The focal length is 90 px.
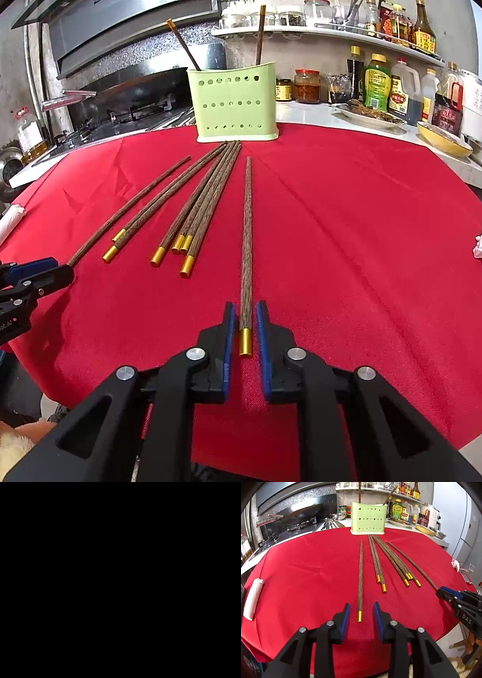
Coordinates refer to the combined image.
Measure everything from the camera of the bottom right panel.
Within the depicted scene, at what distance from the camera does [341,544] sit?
267 millimetres

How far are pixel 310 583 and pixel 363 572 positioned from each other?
108 mm

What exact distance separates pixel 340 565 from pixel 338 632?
0.16 meters

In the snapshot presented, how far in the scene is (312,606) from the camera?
0.13 meters

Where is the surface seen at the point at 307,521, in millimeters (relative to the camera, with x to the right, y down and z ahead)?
(-382, -440, 466)

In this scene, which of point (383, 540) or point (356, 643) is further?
point (383, 540)

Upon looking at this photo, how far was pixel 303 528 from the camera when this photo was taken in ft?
1.48

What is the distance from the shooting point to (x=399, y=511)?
63.8 centimetres

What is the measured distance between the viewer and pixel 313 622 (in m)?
0.11

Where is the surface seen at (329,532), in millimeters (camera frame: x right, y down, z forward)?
(-138, -222, 348)

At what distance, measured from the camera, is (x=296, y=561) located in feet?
0.69

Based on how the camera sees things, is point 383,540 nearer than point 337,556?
No

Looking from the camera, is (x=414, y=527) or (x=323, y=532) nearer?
(x=323, y=532)

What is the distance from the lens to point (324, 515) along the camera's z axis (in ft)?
2.06

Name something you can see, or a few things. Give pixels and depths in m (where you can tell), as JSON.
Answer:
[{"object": "rolled white napkin", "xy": [252, 599]}, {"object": "red tablecloth", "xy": [309, 575], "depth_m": 0.176}]

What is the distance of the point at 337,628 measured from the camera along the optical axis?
0.07 m

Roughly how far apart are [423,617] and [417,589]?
0.06 metres
